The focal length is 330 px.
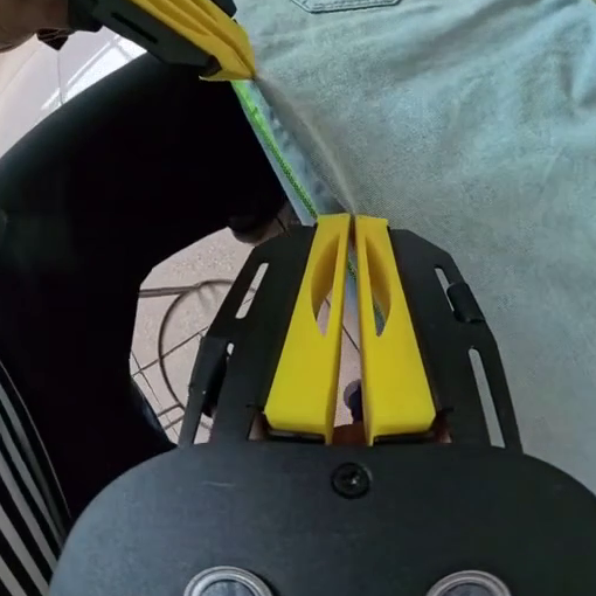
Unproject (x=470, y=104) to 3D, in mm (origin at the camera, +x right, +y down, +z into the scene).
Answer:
(175, -195, 266)

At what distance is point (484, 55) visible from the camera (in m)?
0.255

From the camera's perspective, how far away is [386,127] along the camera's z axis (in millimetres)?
286

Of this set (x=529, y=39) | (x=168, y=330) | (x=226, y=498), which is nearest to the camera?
(x=226, y=498)

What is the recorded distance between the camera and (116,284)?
1.073 ft

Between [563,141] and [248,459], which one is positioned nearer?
[248,459]

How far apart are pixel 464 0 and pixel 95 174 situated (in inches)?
18.60

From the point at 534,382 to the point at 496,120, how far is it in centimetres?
27.7

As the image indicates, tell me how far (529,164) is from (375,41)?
220mm

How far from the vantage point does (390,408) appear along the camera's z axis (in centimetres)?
6.6

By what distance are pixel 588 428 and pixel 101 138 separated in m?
0.618

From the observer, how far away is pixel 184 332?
1.239 metres

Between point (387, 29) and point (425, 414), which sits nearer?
point (425, 414)

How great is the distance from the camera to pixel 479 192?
27.3 cm

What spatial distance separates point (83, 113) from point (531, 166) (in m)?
0.492

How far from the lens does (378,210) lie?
0.968 feet

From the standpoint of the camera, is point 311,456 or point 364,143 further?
point 364,143

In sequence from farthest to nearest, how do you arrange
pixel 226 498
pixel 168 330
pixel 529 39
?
pixel 168 330, pixel 529 39, pixel 226 498

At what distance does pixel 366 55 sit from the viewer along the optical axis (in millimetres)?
287

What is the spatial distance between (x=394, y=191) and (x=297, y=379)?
0.864ft

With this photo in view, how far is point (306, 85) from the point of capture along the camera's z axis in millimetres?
297

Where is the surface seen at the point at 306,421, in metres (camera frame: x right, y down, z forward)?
(0.001, 0.025, 0.067)

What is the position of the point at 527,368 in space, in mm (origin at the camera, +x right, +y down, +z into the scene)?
(224, 82, 278)
